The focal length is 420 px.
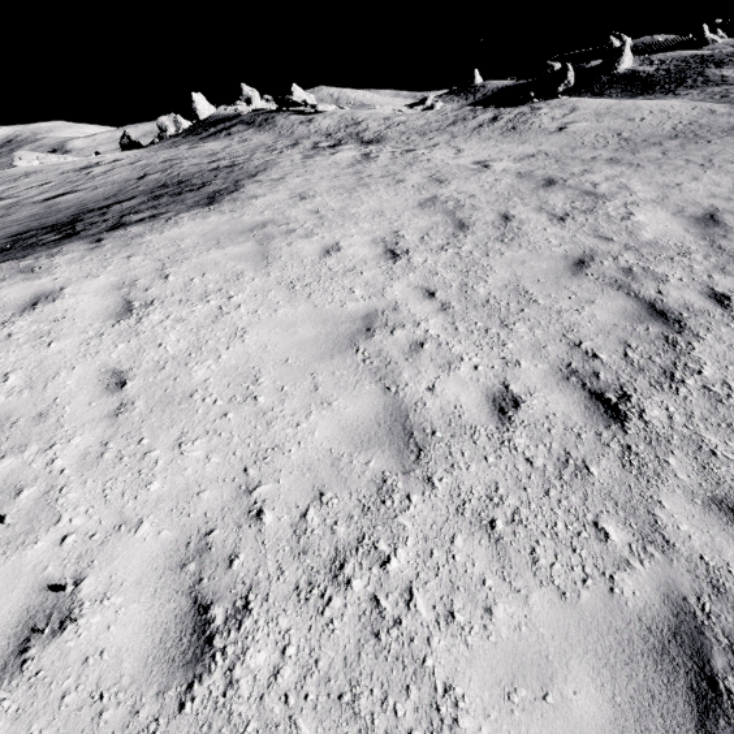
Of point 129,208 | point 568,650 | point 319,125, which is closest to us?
point 568,650

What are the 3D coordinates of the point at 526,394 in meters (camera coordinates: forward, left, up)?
(4.50, -1.73, -0.29)

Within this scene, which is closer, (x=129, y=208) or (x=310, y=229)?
(x=310, y=229)

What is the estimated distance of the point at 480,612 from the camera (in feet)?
9.48

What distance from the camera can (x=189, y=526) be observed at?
3390 mm

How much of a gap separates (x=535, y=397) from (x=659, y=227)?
20.5 ft

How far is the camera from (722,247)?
7.15 meters

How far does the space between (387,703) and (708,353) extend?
16.5ft

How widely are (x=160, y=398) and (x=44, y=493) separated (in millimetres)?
1227

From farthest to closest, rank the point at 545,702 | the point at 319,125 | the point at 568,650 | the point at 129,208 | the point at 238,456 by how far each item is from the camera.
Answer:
the point at 319,125, the point at 129,208, the point at 238,456, the point at 568,650, the point at 545,702

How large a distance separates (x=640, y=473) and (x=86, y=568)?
453cm

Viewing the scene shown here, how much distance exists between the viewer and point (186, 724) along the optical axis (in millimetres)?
2510

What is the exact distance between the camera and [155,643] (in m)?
2.81

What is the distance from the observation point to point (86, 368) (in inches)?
185

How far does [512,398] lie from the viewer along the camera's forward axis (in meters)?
4.45

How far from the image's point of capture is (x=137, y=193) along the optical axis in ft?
43.0

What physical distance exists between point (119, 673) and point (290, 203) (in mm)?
8902

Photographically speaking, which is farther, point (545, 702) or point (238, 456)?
point (238, 456)

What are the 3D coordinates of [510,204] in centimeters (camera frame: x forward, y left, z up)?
(940, -334, 377)

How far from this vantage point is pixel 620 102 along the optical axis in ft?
71.9

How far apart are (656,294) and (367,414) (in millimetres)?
4806

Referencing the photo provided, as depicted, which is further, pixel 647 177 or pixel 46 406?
pixel 647 177

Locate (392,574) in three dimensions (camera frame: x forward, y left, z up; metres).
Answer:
(3.09, -0.19, -1.49)
